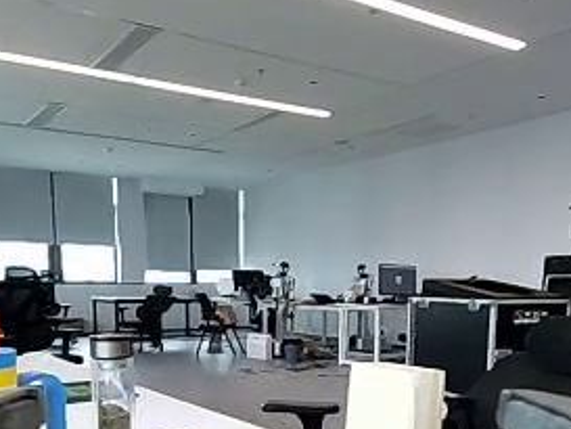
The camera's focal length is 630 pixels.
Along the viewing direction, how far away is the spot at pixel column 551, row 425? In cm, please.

7.8

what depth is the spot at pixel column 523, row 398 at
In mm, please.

86

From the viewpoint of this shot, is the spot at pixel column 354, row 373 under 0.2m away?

no

